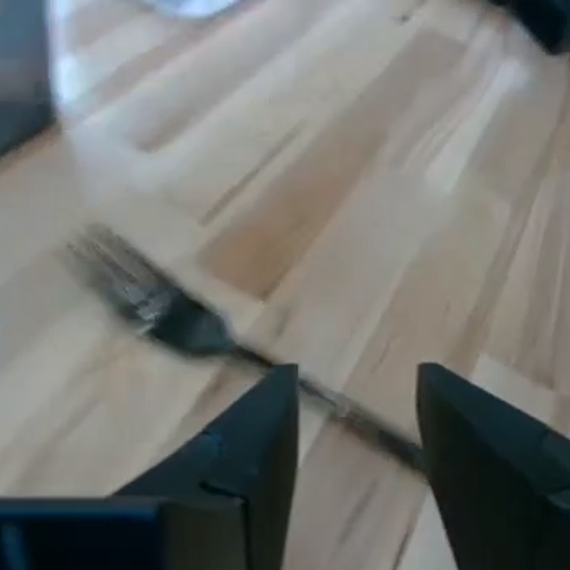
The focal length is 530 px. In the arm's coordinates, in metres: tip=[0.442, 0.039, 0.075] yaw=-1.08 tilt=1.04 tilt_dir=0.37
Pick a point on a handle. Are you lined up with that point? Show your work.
Handle: pixel (336, 412)
Spot straight below the gripper: (297, 514)
Offset right in the picture ≈ 0.013 m
Offset up in the picture ≈ 0.037 m
Picture right, in the arm's axes = (cos(yaw), sin(yaw)) = (cos(-1.08), sin(-1.08)) = (0.471, -0.882)
Picture up, in the arm's axes = (-sin(yaw), cos(yaw)) = (0.882, 0.471)
Move = offset right * picture right + offset up * picture up = 0.013 * (0.471, -0.882) + 0.037 * (0.882, 0.471) = (0.039, 0.006) m
Target = tip + move = (0.442, 0.039) + (0.039, 0.006) = (0.481, 0.045) m
Distance to move = sqrt(0.039^2 + 0.006^2) = 0.039 m
Lined up (within 0.02 m)? 0.039 >= 0.02, so no
